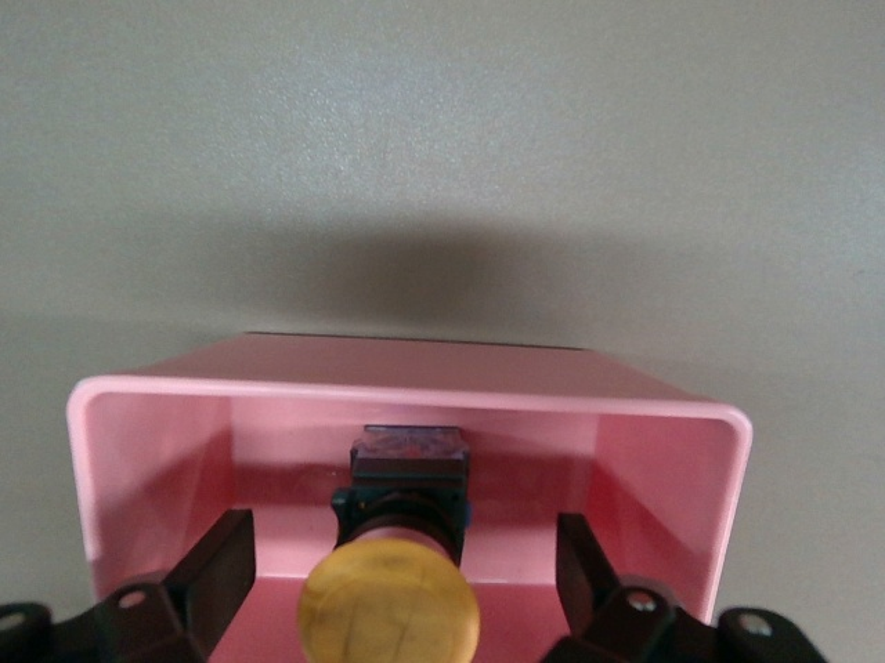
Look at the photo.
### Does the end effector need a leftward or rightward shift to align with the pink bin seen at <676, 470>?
right

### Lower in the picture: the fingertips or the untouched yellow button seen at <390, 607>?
the untouched yellow button seen at <390, 607>

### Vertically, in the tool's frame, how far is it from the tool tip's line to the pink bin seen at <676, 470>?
2.6 cm up

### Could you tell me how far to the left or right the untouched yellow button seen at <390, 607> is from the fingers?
0.1 cm left

